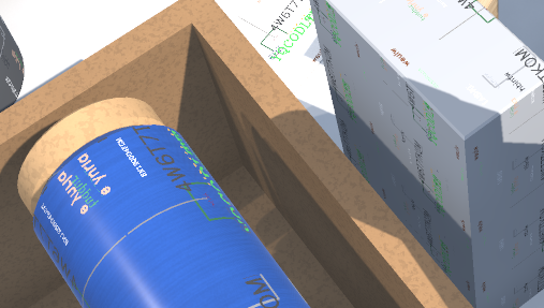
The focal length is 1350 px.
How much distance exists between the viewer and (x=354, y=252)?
51.1 centimetres

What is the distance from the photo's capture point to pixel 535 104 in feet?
1.455

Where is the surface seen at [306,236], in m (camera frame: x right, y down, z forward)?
(0.015, 0.036, 0.590)

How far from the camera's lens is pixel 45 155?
49.5 centimetres

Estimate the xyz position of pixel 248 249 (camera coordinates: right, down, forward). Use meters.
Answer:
(-0.008, 0.033, 0.471)

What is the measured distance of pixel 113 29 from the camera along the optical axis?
0.686 m

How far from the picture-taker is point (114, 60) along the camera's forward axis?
0.528 m

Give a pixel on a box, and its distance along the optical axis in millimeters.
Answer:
(441,115), 435 millimeters

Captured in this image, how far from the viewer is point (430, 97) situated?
1.438ft

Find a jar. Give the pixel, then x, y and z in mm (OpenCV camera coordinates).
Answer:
(164, 252), at (-37, 34, 461)

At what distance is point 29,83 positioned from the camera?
2.224 feet

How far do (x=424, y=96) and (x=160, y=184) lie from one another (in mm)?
102

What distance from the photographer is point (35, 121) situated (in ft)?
1.704

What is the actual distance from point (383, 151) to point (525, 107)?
0.300 ft
